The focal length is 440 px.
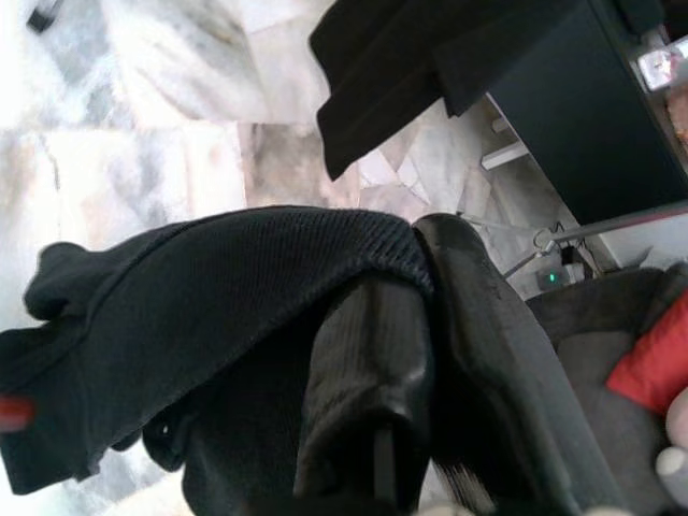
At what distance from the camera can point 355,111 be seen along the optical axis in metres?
0.849

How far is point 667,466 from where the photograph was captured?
0.879m

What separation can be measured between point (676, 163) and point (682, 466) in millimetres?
785

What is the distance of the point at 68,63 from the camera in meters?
0.741

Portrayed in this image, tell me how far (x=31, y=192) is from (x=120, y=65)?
0.970 ft

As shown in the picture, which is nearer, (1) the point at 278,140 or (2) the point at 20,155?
(2) the point at 20,155

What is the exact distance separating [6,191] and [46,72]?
21.9 cm

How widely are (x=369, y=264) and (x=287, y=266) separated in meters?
0.018

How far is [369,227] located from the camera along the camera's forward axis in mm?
72

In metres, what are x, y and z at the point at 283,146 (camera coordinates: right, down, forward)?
(-0.137, -0.239, 0.987)

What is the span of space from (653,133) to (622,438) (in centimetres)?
78.5

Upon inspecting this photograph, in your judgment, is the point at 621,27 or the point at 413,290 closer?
the point at 413,290

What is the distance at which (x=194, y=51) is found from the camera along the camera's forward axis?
89.9cm

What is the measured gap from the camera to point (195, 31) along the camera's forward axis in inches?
35.89

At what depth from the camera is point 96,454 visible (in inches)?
8.19

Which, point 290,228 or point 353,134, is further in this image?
point 353,134

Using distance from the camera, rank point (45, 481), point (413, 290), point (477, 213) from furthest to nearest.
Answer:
point (477, 213)
point (45, 481)
point (413, 290)

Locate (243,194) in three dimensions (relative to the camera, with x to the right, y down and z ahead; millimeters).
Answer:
(-206, -119, 895)

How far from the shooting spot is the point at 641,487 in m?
0.874

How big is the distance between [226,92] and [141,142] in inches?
8.97

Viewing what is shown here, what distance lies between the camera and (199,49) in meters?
0.909

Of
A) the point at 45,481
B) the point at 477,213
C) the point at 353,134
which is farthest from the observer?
the point at 477,213

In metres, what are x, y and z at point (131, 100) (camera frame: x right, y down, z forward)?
(-0.390, -0.279, 0.795)
